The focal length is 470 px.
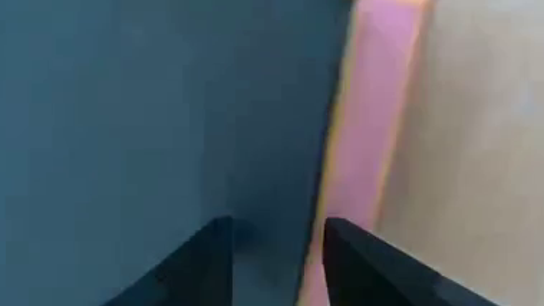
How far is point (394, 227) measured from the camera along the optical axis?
116mm

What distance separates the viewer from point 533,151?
108 millimetres

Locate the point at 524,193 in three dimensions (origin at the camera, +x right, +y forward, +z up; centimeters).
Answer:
(5.7, 10.9, -0.9)

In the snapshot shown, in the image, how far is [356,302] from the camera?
88 mm

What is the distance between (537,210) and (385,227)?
34mm

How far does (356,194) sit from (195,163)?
0.133 feet

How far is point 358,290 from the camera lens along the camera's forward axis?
0.286 feet

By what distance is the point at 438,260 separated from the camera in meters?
0.115

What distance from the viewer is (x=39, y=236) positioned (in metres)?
0.130

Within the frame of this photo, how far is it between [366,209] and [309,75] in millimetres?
34

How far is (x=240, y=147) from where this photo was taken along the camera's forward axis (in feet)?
0.376

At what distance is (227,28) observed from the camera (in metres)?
0.112

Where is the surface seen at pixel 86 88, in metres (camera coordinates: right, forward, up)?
(-0.050, 0.122, 0.017)

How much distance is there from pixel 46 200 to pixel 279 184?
0.223ft

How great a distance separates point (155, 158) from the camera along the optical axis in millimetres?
120

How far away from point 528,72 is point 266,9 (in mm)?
60

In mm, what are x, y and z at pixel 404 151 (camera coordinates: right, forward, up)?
(31, 113, 0)
